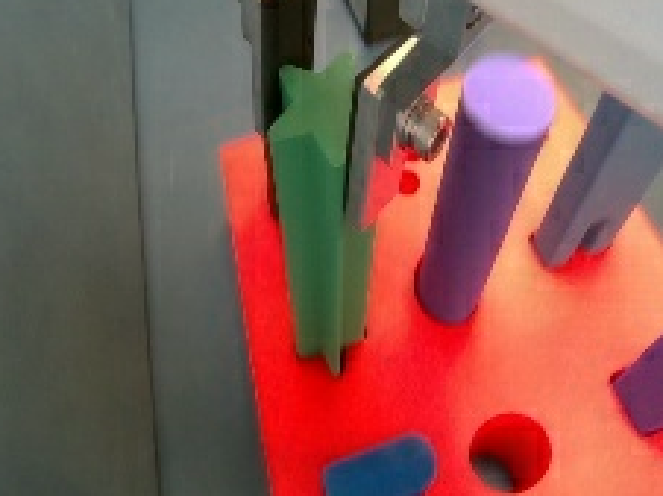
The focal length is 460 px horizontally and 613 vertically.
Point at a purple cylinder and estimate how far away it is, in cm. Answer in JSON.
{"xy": [506, 107], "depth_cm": 16.3}
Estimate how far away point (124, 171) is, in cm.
34.2
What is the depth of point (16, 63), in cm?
31.1
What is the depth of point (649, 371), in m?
0.195
